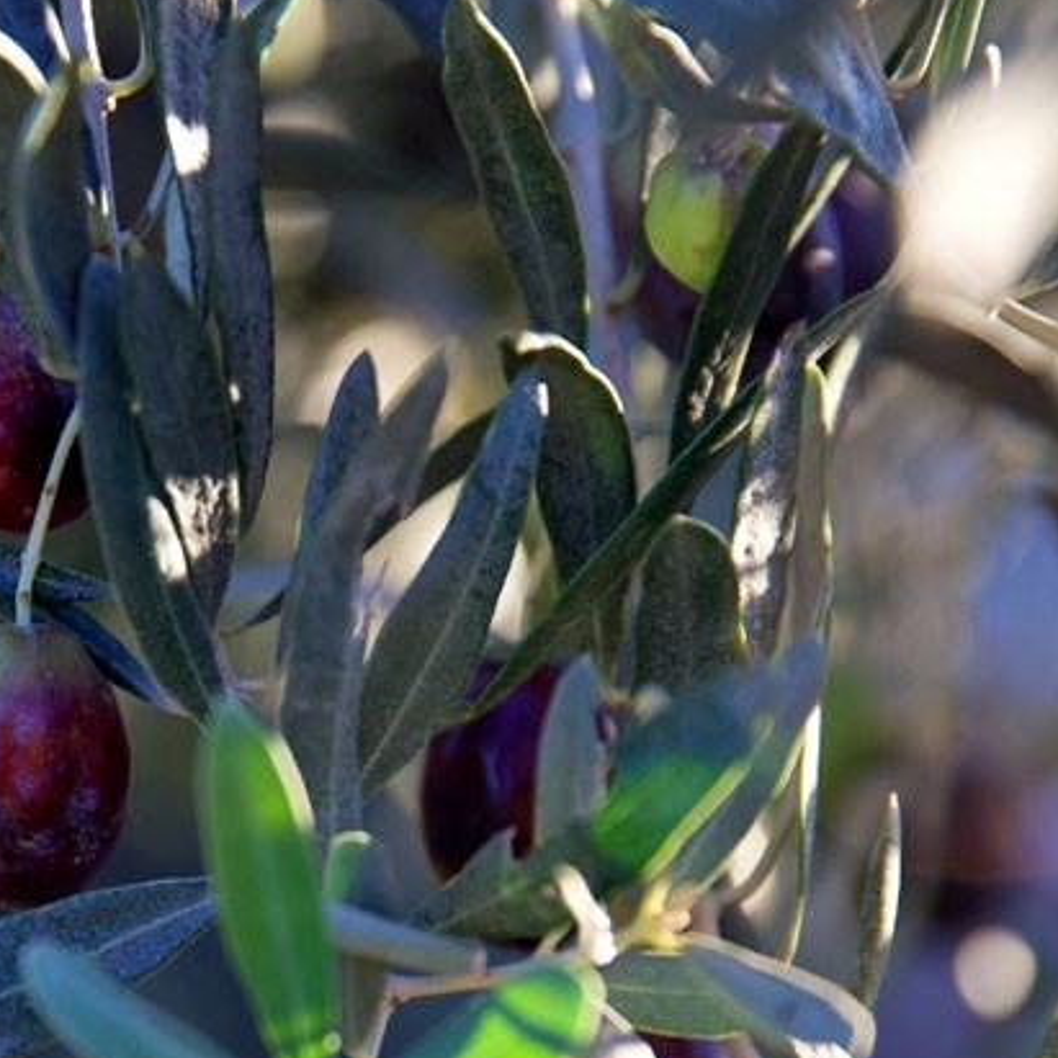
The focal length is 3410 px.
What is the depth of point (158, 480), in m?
0.241
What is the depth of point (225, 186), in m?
0.245
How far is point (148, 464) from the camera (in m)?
0.240
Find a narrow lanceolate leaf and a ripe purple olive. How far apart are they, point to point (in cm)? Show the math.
Narrow lanceolate leaf: at (240, 263), depth ≈ 24.9 cm
Ripe purple olive: at (16, 768), depth ≈ 26.3 cm
Difference across the image ≈ 4.1 cm
Depth difference = 26.3 − 24.9 = 1.4 cm
Total distance = √(difference across the image² + depth difference²) = √(4.1² + 1.4²) = 4.3 cm
